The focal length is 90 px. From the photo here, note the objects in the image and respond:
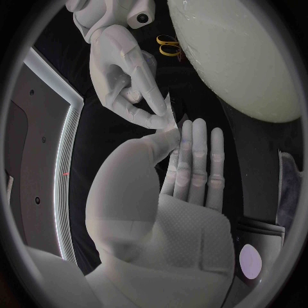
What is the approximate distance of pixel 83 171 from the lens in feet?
2.571

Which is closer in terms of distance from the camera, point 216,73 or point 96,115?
point 216,73

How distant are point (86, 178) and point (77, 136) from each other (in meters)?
0.600

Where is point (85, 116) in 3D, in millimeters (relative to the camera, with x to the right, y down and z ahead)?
(-980, -422, 960)

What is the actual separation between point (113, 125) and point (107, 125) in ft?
0.279

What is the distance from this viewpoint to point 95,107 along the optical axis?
35.89 inches

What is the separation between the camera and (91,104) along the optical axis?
3.144ft

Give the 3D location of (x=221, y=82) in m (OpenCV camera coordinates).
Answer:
(0.047, -0.041, 0.043)

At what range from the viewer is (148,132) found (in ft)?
2.061

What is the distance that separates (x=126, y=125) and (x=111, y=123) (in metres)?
0.198

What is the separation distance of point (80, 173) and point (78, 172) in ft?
0.176

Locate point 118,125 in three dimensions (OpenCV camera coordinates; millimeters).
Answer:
(-322, -202, 726)

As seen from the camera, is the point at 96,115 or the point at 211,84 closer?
the point at 211,84

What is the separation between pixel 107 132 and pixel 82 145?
0.452m

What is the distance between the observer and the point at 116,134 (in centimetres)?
71.5

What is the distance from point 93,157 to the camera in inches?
30.21

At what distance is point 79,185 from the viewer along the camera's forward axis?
0.774 meters

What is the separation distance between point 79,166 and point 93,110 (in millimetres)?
583

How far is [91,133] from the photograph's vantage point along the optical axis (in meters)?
0.844

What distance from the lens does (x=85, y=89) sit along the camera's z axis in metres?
0.936
